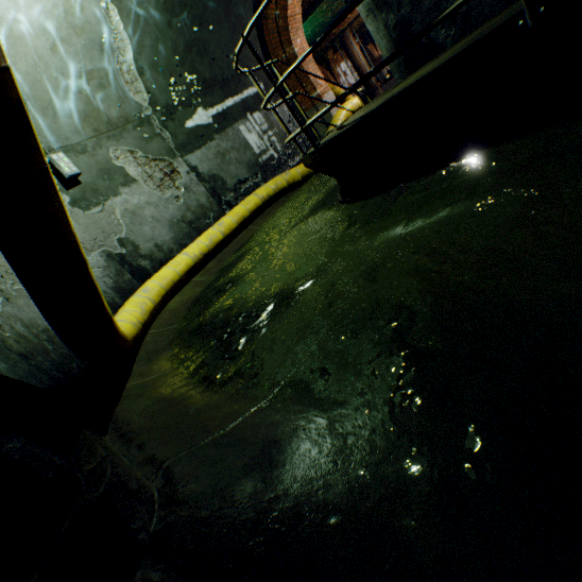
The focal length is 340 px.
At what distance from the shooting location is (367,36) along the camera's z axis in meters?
30.7

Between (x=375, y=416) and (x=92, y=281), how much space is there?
227 centimetres

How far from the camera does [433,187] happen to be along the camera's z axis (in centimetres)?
310

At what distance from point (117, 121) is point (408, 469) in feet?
23.9

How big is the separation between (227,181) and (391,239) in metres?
5.67

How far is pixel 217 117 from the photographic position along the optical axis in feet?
25.9

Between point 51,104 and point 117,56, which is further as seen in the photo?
point 117,56

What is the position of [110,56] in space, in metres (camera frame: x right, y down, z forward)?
(-3.12, -4.08, 5.98)

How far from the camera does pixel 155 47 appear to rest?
659 centimetres

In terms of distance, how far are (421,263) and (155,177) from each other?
5.92 meters

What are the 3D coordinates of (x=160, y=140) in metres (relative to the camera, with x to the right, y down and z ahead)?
(-2.60, -3.03, 6.91)

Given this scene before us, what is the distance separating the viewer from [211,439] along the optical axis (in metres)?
1.68

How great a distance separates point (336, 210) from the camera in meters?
4.74

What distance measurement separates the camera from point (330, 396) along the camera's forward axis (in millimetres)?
1649

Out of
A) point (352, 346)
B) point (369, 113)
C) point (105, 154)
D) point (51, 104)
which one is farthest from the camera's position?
point (105, 154)

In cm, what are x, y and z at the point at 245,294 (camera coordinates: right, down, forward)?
(-62, 5, 477)

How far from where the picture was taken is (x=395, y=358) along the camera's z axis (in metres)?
1.63

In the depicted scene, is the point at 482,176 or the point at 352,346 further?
the point at 482,176

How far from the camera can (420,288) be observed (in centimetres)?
221

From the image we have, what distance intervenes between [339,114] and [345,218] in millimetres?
6556

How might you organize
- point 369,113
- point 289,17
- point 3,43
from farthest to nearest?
point 289,17, point 3,43, point 369,113

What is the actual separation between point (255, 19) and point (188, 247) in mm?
4131

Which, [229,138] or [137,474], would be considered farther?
[229,138]
